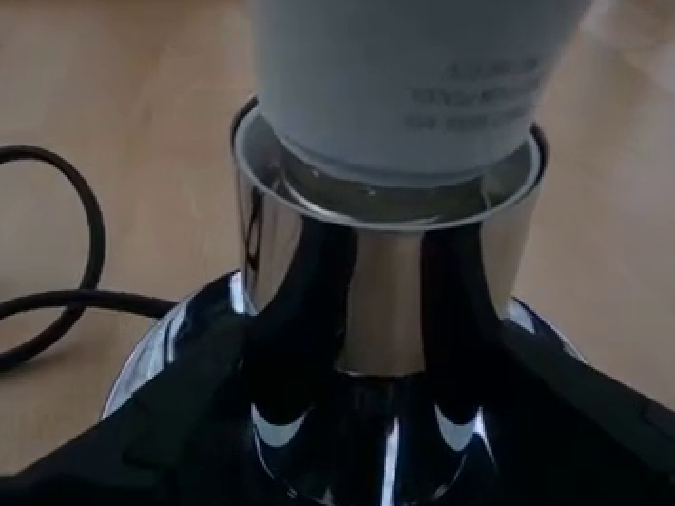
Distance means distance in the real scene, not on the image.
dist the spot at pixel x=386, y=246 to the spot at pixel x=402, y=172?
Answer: 0.9cm.
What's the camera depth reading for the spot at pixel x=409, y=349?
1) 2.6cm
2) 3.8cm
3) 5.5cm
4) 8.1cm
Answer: 4)
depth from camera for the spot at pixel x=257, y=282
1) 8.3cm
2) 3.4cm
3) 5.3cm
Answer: 1)
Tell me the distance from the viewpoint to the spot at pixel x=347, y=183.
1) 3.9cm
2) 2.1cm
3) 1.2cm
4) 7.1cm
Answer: 4)
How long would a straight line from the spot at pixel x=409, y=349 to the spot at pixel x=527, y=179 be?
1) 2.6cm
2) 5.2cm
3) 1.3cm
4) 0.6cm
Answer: 1)
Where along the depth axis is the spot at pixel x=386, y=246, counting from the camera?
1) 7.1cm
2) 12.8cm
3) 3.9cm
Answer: 1)
